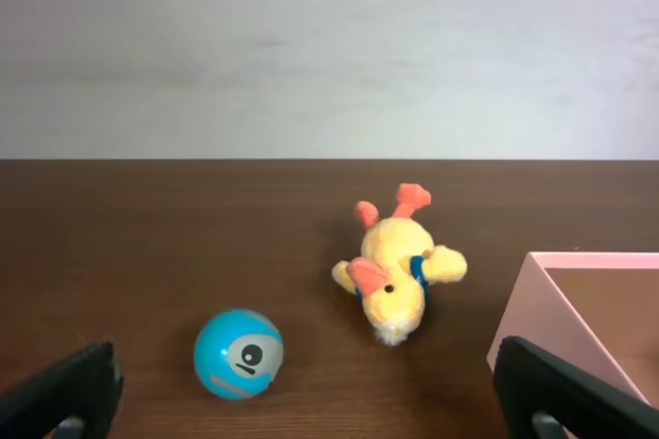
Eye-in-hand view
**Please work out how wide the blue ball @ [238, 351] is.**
About 6 centimetres

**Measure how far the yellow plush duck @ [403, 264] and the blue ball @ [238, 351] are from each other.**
About 15 centimetres

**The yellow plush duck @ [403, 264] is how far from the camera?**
About 33 centimetres

